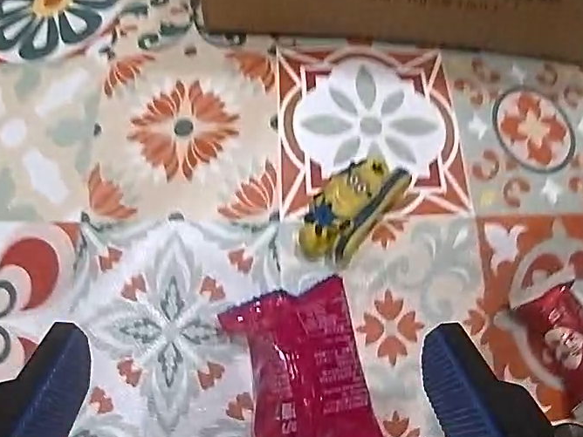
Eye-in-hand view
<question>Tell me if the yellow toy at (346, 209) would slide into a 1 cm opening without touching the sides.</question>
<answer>no</answer>
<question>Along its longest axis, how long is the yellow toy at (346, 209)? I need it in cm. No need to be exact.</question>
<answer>5 cm</answer>
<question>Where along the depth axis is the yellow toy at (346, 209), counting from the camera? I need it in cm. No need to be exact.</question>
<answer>22 cm</answer>
